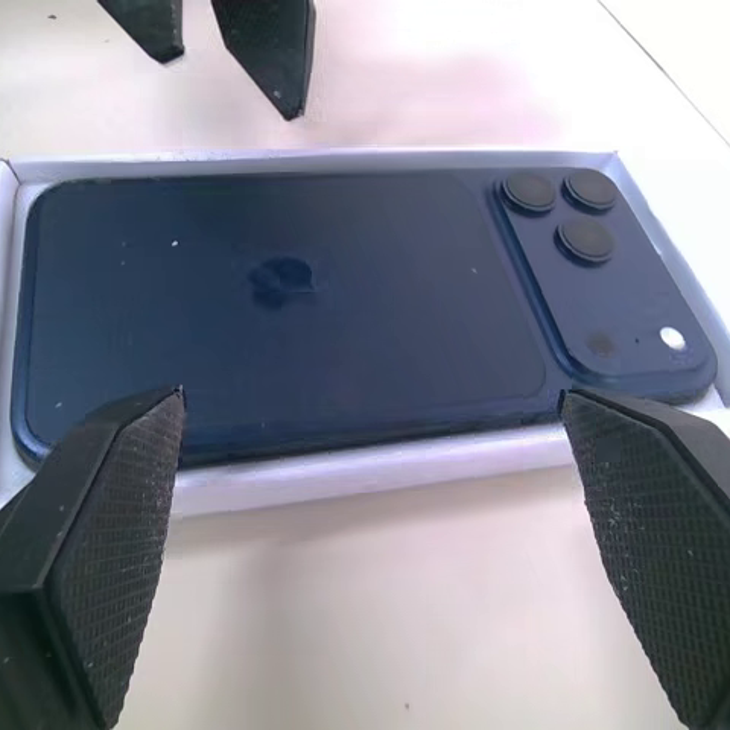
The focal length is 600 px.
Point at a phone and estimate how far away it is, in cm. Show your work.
Position in the image: (326, 311)
Endpoints: (18, 327), (685, 302)
Span in pixels = √((685 - 18)² + (327 - 302)²) = 667 px
True span ≈ 16.8 cm
Depth = focal length × true span / span in pixels = 600 × 16.8 / 667 = 15.1 cm
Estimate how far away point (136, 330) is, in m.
0.13
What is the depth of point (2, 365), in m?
0.13
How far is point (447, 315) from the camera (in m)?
0.15
